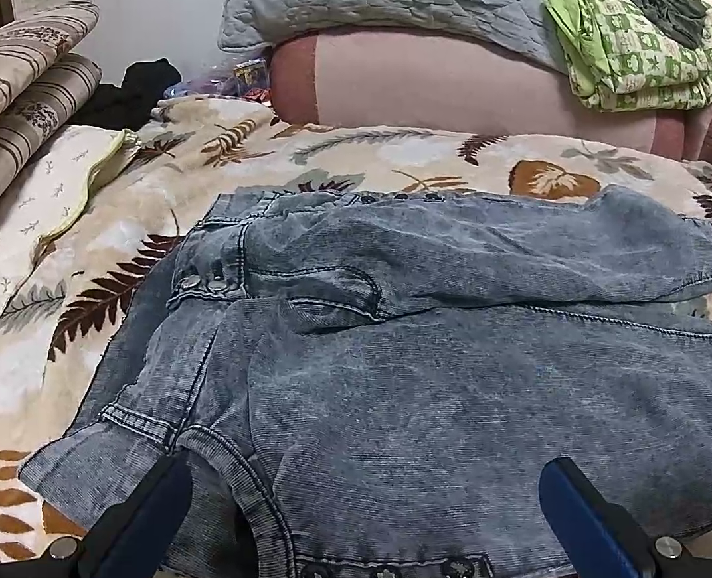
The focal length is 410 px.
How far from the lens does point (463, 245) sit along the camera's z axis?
28.3 centimetres

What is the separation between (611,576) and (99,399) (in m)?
0.27

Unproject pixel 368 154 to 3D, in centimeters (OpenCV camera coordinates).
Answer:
(1.6, -17.4, 50.4)

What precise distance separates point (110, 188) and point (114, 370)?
0.37 m

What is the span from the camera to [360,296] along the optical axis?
0.26 metres

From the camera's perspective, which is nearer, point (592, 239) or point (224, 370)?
point (224, 370)

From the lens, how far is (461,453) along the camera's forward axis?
18.6cm

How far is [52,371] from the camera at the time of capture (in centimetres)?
21.6

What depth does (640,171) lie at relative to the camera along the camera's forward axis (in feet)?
1.64

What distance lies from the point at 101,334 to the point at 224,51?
22.00 inches

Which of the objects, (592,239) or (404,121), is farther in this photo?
(404,121)

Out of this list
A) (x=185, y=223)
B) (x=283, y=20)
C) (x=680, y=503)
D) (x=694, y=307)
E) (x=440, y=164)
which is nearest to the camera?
(x=680, y=503)

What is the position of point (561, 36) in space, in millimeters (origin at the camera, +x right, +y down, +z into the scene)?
(319, -418, 502)

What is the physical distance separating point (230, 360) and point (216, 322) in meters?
0.04

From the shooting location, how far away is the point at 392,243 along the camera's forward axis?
0.27 m

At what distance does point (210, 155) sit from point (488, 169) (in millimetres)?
354

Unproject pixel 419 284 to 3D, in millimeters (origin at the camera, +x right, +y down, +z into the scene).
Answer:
(42, -3, 267)

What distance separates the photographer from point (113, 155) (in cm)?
49.6

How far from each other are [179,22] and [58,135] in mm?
507

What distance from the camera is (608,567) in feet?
0.19

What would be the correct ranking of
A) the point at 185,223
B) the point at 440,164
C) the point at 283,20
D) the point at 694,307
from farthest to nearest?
the point at 283,20
the point at 440,164
the point at 185,223
the point at 694,307

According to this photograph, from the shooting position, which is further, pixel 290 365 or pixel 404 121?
pixel 404 121

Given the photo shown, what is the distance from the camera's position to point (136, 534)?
6.8 centimetres
